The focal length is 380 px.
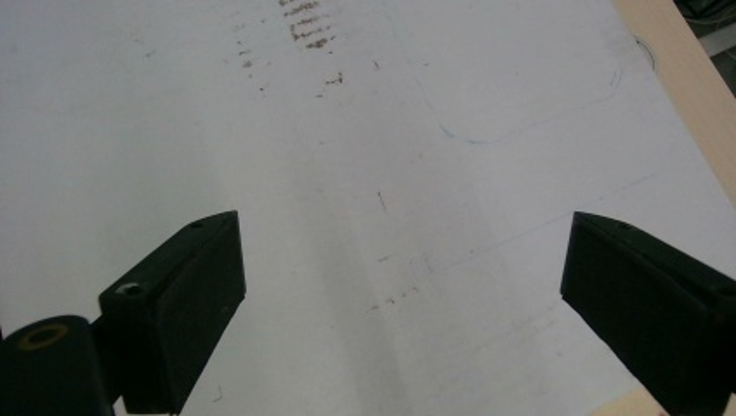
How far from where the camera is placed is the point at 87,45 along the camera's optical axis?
0.262m

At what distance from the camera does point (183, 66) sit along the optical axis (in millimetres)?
267

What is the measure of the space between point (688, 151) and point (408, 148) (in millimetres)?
232

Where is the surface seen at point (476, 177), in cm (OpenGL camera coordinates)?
(7.9, 2.2, -27.5)

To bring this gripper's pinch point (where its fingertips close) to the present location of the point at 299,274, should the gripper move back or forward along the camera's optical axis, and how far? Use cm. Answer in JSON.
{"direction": "forward", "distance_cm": 13.1}

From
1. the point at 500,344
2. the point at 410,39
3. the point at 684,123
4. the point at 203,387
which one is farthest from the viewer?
the point at 684,123

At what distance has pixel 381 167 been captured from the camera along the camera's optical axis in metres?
0.268

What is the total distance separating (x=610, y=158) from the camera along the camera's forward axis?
293 millimetres

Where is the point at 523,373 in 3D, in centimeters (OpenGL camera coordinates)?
(10.2, -10.9, -24.6)

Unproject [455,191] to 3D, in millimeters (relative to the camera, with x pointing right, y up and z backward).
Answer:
(63, 11, -271)

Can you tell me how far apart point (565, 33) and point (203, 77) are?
29.3 cm

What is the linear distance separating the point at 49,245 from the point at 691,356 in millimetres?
300

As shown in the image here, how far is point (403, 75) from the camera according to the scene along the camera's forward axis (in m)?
0.288

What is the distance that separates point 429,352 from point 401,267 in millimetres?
57

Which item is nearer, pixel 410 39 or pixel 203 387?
pixel 203 387

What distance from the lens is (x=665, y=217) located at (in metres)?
0.287

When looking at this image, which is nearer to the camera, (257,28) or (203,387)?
(203,387)

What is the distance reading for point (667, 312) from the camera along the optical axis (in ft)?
0.219

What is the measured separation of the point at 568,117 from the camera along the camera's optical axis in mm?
298

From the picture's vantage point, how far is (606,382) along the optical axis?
251mm

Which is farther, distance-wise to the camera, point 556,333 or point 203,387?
point 556,333

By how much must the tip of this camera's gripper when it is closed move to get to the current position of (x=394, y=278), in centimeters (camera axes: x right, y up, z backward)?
(0.9, -4.0, -13.8)

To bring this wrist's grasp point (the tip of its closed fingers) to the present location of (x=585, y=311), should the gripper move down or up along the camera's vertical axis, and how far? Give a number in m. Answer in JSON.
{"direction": "down", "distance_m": 0.018}

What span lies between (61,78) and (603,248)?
32.6 cm

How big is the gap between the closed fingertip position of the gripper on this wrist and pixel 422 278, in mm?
149

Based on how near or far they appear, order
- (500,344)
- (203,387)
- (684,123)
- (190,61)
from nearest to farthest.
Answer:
1. (203,387)
2. (500,344)
3. (190,61)
4. (684,123)
